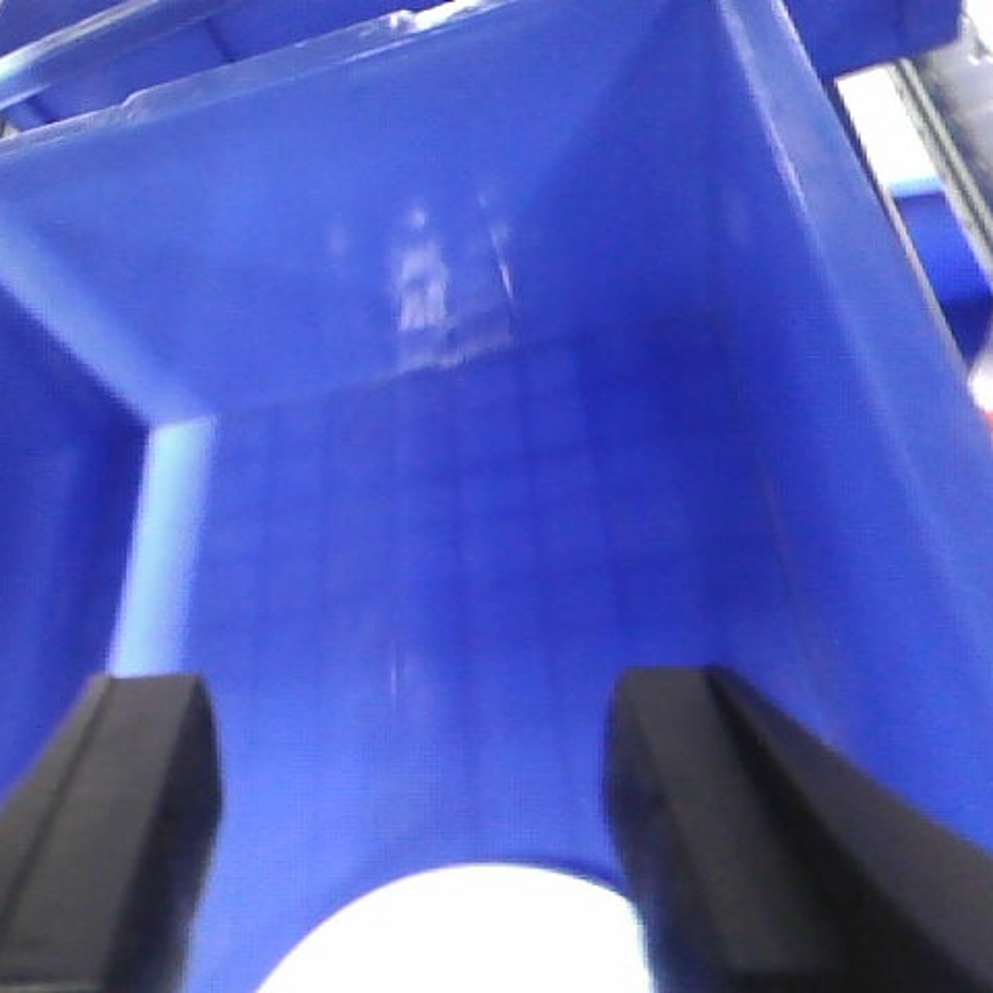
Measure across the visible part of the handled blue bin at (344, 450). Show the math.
True size: about 31.2 cm
Edges: (289, 51), (403, 874)
Apparent size = sqrt((403 - 289)^2 + (874 - 51)^2) = 831 px
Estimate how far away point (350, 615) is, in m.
0.434
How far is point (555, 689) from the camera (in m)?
0.383
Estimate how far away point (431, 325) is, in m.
0.494
